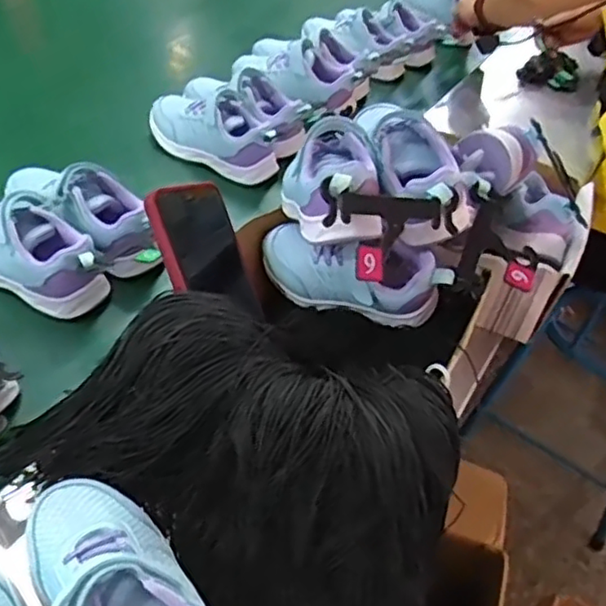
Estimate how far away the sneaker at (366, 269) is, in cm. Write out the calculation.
Edge pixels: (264, 236), (452, 279)
Actual size across the line of sight ~ 15.9 cm
Size in the image = sqrt((452 - 264)**2 + (279 - 236)**2) = 193 px
Focal length ~ 650 px
Distance from the camera = focal length * actual size / size in the image = 650 * 15.9 / 193 = 53.5 cm
